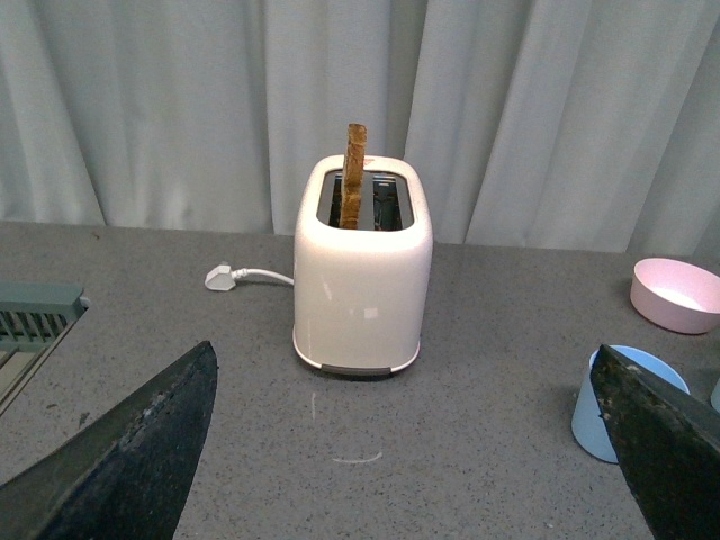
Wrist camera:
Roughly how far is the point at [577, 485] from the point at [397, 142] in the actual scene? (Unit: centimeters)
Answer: 46.4 cm
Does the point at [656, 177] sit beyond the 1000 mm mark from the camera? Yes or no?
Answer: No
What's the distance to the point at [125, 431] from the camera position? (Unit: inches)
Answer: 2.7 in
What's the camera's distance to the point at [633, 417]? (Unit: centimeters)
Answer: 8.5 cm
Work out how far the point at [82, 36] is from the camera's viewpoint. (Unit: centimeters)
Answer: 55.8 cm
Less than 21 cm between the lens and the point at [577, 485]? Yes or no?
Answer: No
